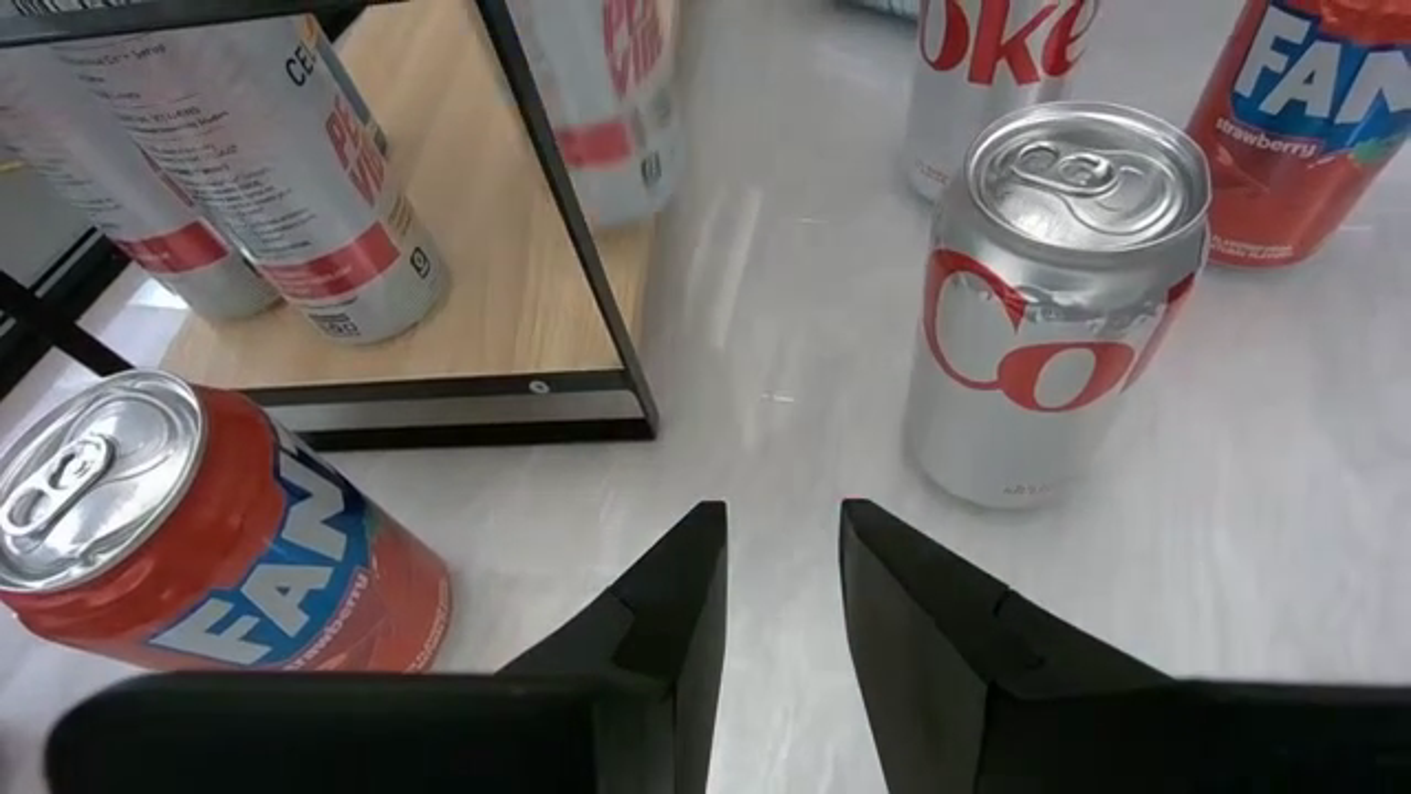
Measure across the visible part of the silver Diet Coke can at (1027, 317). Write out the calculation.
True span ≈ 12.2 cm
Endpoints: (940, 484), (1135, 111)
Span in the image = √((1135 - 940)² + (484 - 111)²) = 421 px
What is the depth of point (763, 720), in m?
0.223
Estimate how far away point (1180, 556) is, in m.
0.234
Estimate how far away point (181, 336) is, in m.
0.291
